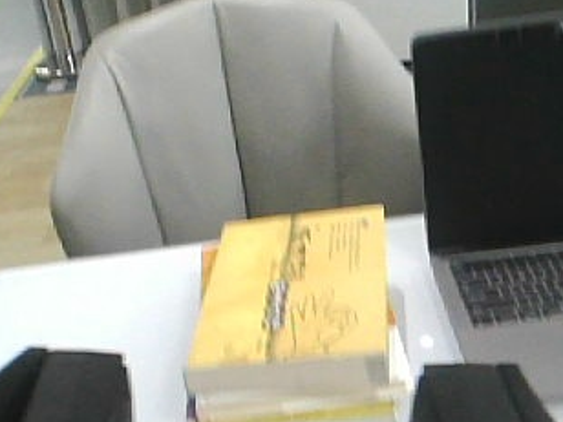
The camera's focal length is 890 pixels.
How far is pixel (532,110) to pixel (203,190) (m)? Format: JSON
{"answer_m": 0.507}

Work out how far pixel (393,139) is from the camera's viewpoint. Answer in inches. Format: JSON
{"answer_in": 42.7}

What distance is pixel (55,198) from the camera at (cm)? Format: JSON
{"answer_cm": 103.9}

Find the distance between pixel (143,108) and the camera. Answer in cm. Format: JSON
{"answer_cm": 112.0}

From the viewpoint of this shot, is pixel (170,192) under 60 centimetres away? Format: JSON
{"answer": false}

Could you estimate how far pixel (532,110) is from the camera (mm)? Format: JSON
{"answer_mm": 776}

